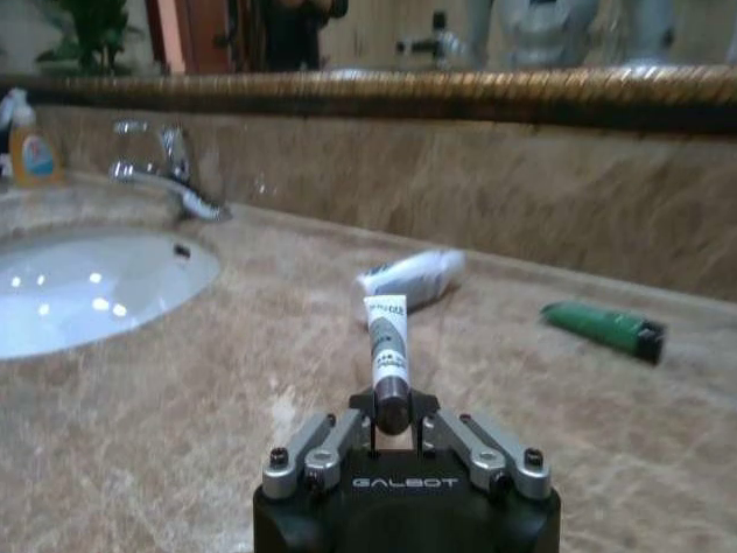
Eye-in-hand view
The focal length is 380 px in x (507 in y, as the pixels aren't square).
I want to know how far the small slim white tube near <386, 342> is from the point at <280, 131>.
47.9 cm.
From this vantage point, how far off is the point at <655, 324>?
31.7 cm.
